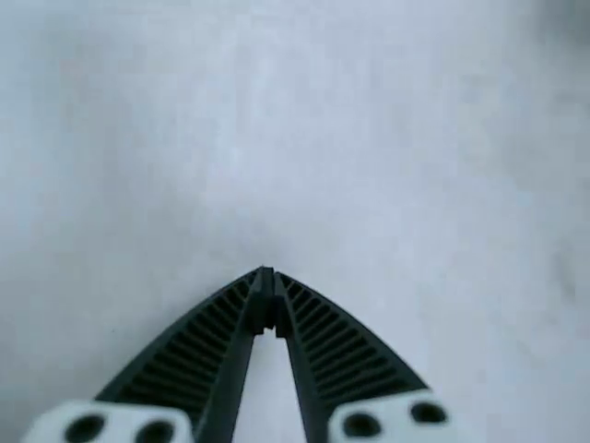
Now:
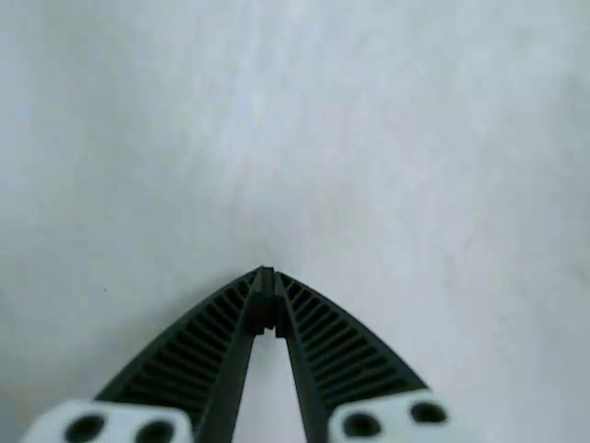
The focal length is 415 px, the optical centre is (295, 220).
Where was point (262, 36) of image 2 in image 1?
[240, 90]
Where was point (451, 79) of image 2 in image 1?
[416, 119]
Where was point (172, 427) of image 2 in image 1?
on the gripper
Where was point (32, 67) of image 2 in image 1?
[30, 130]
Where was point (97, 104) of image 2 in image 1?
[91, 161]
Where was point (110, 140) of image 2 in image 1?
[103, 193]
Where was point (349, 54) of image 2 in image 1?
[321, 102]
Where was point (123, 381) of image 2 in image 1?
on the gripper
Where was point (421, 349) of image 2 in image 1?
hidden
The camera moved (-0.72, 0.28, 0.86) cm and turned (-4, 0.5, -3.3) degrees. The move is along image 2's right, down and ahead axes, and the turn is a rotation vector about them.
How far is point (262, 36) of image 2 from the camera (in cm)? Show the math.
Same point in image 1: (240, 90)
Lens distortion: small
Corrected for the turn = (240, 90) rotated by (4, -0.5, 3.3) degrees = (244, 54)
Shift in x = 244 - 262 = -18 px
Pixels from centre = 244 - 295 = -51 px
Depth = (focal length * move right - pixels from centre * move ahead) / shift = (415 * (-0.72) - (-51) * 0.86) / (-18) = (-298.8 - (-43.86)) / (-18) = -254.94 / (-18) = 14.2 cm
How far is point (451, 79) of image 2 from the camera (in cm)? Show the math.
Same point in image 1: (416, 119)
Lens distortion: small
Corrected for the turn = (416, 119) rotated by (4, -0.5, 3.3) degrees = (421, 95)
Shift in x = 421 - 451 = -30 px
Pixels from centre = 421 - 295 = 126 px
Depth = (focal length * move right - pixels from centre * move ahead) / shift = (415 * (-0.72) - 126 * 0.86) / (-30) = (-298.8 - 108.36) / (-30) = -407.16 / (-30) = 13.6 cm
